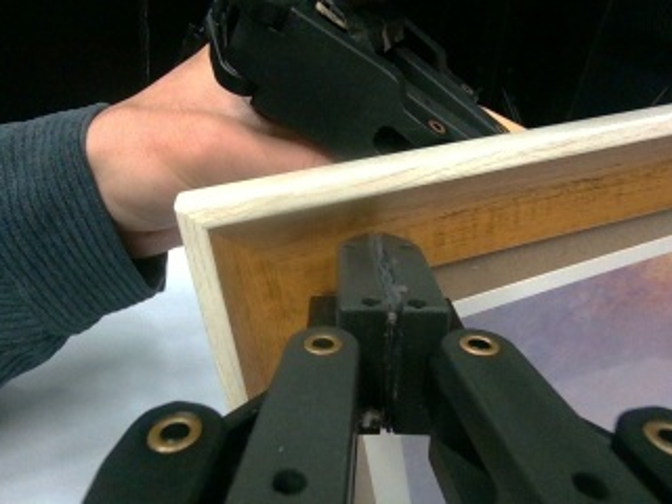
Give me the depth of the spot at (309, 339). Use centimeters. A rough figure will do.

7 centimeters.

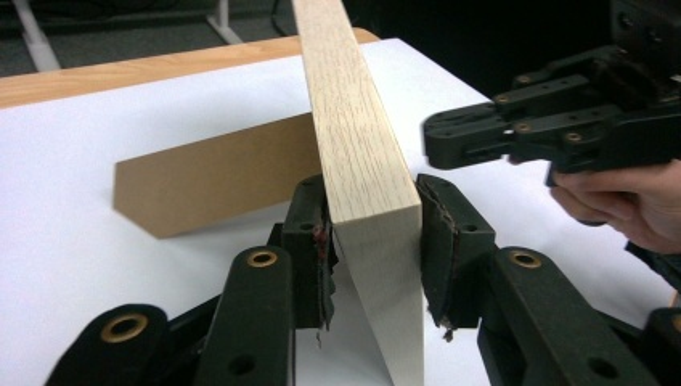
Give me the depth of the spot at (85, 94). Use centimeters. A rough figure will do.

34 centimeters.

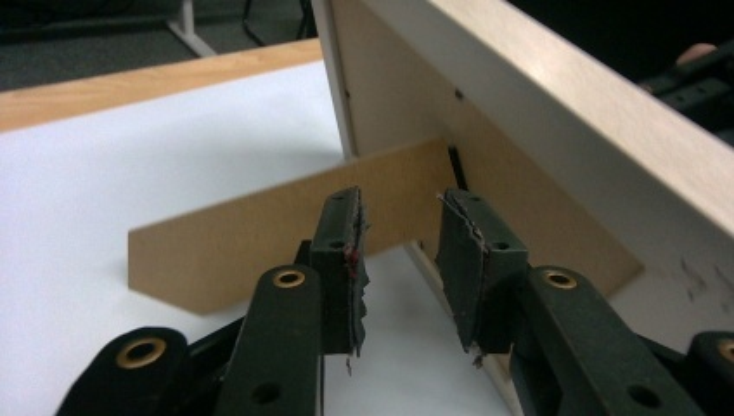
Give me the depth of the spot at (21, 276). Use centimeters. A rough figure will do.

21 centimeters.

